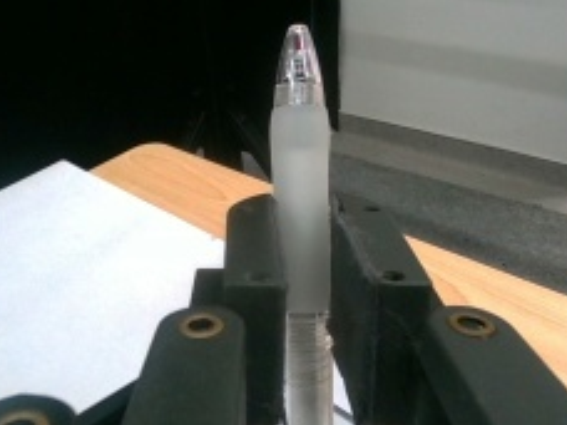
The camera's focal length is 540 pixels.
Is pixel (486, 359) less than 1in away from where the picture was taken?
No
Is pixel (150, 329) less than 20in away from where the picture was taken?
Yes
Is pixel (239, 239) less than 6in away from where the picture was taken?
Yes
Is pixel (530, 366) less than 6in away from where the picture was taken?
Yes
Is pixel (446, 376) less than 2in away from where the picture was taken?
No
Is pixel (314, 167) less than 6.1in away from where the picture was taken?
Yes
